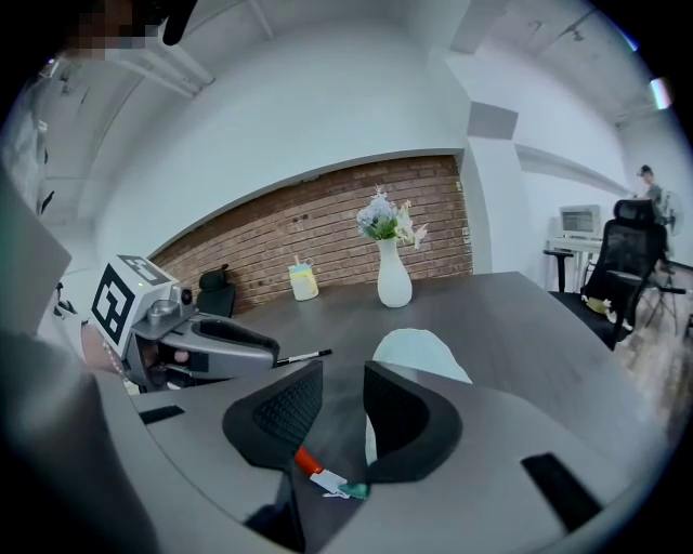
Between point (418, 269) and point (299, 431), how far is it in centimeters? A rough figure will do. ~109 cm
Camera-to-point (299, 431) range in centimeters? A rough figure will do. ~7 cm
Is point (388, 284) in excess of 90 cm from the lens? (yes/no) No
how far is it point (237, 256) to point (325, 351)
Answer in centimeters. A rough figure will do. ~112 cm
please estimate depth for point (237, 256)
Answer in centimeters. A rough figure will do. ~109 cm
